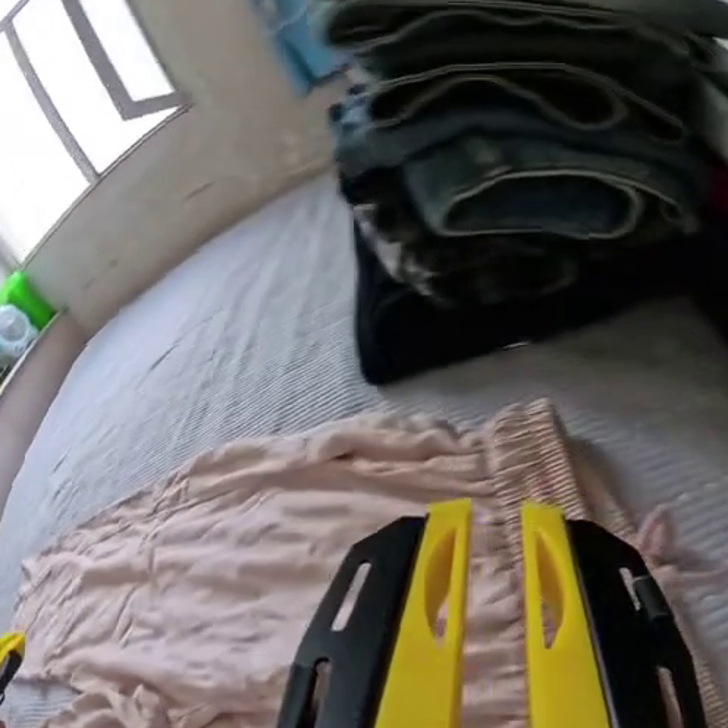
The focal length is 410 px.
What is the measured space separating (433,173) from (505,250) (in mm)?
121

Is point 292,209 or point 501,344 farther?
point 292,209

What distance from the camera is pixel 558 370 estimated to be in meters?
0.328

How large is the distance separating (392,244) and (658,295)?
0.823 feet

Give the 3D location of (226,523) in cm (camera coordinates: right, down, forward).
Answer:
(-14.2, 14.4, 38.9)

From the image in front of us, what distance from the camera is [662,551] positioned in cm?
17.5

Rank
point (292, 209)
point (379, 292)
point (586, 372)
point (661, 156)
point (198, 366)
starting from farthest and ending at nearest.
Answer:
point (292, 209) → point (198, 366) → point (379, 292) → point (586, 372) → point (661, 156)

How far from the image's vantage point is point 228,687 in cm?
24.2

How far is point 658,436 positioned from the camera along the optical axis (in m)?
0.234

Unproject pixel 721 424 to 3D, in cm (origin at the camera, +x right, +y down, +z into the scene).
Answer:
(24.4, 2.5, 21.4)

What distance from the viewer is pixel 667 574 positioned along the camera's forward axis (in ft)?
0.533

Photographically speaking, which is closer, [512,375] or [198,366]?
[512,375]

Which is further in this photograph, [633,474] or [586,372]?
[586,372]

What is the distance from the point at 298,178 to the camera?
1760 mm

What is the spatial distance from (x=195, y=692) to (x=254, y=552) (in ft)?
0.414

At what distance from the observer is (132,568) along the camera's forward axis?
0.445m

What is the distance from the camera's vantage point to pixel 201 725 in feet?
0.776

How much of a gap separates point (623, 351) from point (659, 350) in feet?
0.105

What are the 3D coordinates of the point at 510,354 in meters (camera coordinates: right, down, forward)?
(0.132, -0.013, 0.372)

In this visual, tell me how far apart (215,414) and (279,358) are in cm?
12.1

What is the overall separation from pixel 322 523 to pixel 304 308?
0.439 meters

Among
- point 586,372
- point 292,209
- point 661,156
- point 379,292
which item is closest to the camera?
point 661,156

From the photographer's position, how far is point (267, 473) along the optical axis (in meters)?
0.388
